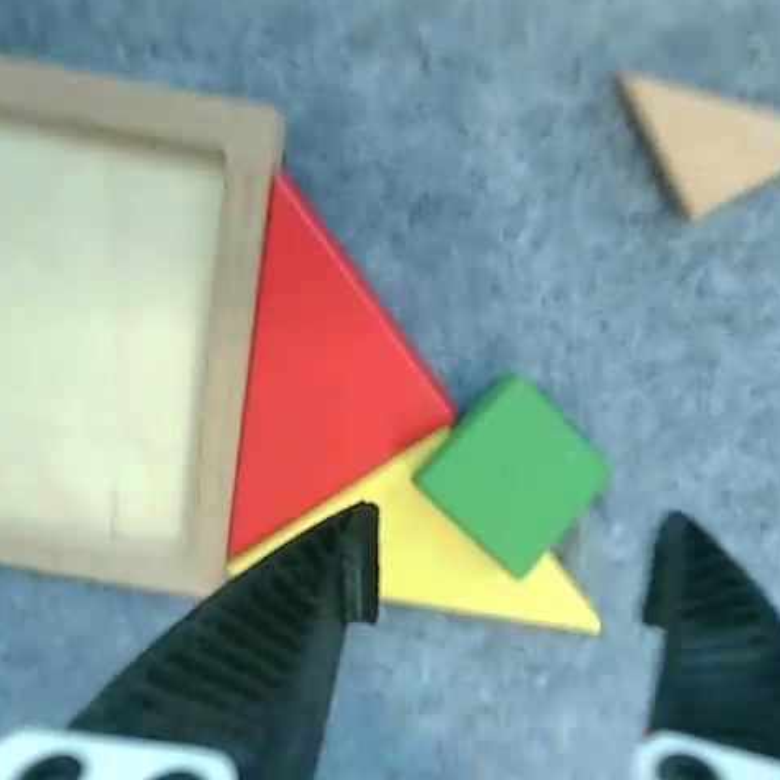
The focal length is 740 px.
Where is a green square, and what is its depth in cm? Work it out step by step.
Position in the image: (513, 472)
Edge pixels: (462, 421), (567, 527)
Span in the image = √((567 - 462)² + (527 - 421)²) = 149 px
Real span ≈ 3.4 cm
Depth = focal length · real span / span in the image = 740 · 3.4 / 149 = 16.9 cm
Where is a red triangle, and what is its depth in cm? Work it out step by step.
Position in the image: (325, 394)
Edge pixels: (249, 363), (440, 386)
Span in the image = √((440 - 249)² + (386 - 363)²) = 192 px
Real span ≈ 4.4 cm
Depth = focal length · real span / span in the image = 740 · 4.4 / 192 = 17.0 cm
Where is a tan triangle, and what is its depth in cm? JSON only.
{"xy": [718, 140], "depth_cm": 14.9}
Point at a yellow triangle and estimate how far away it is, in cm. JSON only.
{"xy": [447, 567], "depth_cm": 18.1}
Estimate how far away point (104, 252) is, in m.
0.17
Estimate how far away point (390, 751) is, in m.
0.21
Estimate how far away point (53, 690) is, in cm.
20.9
